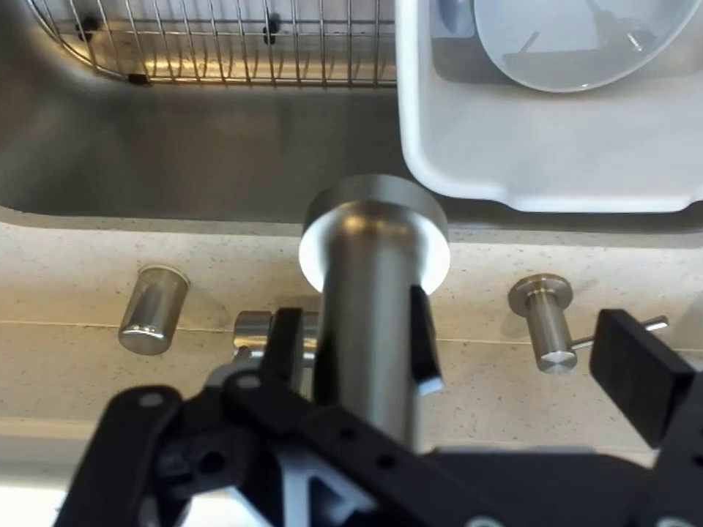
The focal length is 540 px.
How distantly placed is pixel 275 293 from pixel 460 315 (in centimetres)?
16.7

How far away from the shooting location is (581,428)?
444 millimetres

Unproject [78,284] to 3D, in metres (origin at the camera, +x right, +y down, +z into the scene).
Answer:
(-0.248, 0.019, 0.486)

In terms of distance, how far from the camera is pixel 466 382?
47.9 cm

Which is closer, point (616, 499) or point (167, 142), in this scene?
point (616, 499)

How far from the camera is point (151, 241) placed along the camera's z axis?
0.442 meters

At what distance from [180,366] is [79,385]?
8.9 cm

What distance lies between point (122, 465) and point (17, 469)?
1.380ft

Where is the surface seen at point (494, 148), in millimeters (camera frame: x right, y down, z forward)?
(118, -95, 447)

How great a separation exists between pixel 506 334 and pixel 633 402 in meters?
0.368

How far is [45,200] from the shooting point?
0.456m

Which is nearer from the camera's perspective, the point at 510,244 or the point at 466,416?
the point at 510,244

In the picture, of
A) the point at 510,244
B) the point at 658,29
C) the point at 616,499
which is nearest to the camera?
the point at 616,499

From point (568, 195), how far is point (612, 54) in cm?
14.9

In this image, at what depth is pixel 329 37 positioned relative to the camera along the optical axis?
21.63 inches

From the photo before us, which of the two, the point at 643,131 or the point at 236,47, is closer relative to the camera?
the point at 643,131

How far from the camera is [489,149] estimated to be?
0.446 m

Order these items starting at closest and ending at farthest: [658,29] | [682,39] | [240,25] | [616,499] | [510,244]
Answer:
1. [616,499]
2. [510,244]
3. [658,29]
4. [682,39]
5. [240,25]

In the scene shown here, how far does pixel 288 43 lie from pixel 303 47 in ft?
0.053

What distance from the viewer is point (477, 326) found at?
1.624 ft

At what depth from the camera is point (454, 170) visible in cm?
42.6

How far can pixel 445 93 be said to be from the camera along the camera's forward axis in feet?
1.601

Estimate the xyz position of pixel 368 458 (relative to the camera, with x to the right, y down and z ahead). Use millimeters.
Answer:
(3, 31, 84)
